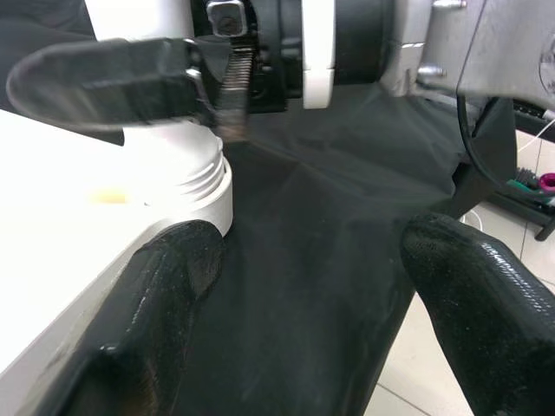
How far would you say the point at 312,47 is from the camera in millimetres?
115

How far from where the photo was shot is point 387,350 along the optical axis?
0.187 m

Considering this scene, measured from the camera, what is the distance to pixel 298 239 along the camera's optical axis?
222 mm

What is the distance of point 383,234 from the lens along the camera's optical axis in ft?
0.760

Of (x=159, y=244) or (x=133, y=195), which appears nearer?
(x=159, y=244)

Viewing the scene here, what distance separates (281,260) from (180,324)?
0.468ft

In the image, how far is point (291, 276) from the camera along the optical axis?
0.204 metres

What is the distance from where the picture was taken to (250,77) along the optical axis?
4.49 inches

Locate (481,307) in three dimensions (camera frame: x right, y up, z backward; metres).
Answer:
(0.039, -0.020, -0.067)

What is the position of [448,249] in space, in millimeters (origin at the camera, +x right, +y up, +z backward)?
(38, -10, -78)

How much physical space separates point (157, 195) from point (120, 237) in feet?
0.102

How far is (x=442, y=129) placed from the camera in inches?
12.69

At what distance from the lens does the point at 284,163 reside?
0.275 meters

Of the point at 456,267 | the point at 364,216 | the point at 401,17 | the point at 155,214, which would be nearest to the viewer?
the point at 456,267

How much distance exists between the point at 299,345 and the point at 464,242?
0.408 ft

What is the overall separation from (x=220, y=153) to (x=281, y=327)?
0.311ft

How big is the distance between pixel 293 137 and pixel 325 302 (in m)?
0.154

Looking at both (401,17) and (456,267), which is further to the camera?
(401,17)

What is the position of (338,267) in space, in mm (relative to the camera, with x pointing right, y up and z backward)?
(36, -37, -211)

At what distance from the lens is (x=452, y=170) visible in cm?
28.9

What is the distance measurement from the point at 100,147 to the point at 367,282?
0.166m

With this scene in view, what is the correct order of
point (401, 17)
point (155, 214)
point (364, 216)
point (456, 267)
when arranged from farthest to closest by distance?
point (364, 216)
point (155, 214)
point (401, 17)
point (456, 267)

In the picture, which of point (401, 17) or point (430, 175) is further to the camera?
point (430, 175)
